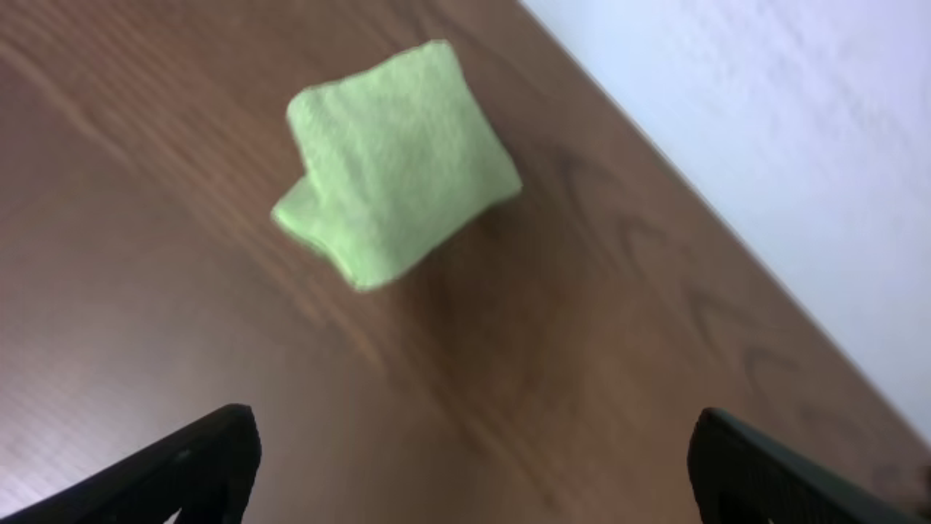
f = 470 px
Input: 10 cm forward along the gripper axis — would that still leave it short of the cloth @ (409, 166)?
Output: Yes.
Input: The cloth: left or right of the hand?
Output: Left.
